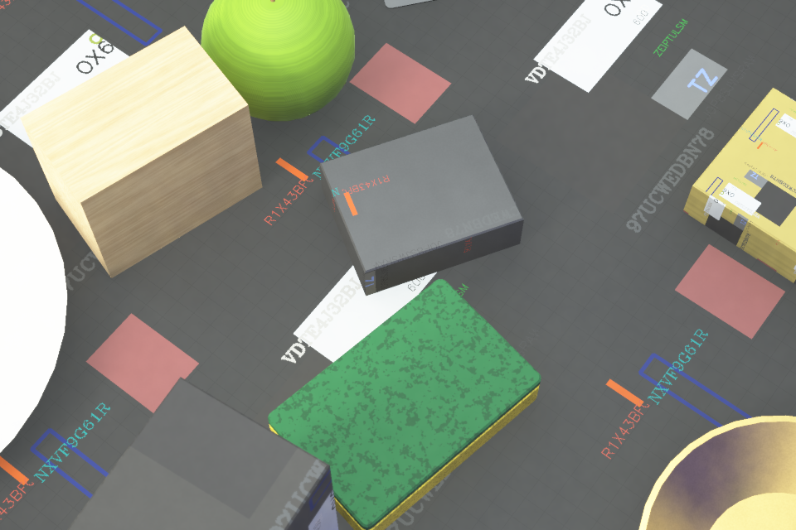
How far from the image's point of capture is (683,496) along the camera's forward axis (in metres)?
0.649

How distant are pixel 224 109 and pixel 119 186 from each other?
6.3cm

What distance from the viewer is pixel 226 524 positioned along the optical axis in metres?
0.488

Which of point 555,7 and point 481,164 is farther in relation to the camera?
point 555,7

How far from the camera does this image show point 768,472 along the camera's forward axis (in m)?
0.662

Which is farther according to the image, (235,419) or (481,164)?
(481,164)

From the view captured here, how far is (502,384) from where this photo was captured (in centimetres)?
66.4

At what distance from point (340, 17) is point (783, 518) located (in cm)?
33.5

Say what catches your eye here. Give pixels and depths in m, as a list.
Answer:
- box (420, 204): 0.707 m
- block (147, 150): 0.662 m

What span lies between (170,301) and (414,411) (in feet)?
0.481

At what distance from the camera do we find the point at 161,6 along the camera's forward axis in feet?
2.625

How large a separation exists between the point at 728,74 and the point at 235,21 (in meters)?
0.279

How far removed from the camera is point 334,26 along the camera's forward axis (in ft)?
2.347

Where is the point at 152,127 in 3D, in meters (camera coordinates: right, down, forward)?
(-0.119, -0.067, 0.668)

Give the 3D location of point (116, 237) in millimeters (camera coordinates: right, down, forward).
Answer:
(-141, -14, 691)

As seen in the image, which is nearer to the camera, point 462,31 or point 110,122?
point 110,122

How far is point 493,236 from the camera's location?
0.708 meters

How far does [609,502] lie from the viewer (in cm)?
66.4
